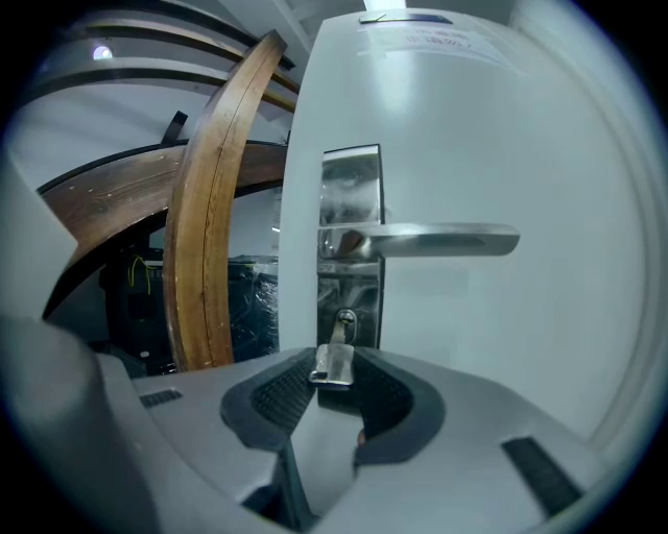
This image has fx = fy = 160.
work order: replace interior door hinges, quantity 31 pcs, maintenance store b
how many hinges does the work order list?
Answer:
the work order lists 31 pcs of door hinges.
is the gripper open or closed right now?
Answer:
closed on something metal
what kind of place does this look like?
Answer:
it's indoors, in a room with white walls and curved-looking wooden beams.
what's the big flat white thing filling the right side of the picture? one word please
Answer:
door
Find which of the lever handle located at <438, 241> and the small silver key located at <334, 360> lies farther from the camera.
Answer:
The small silver key.
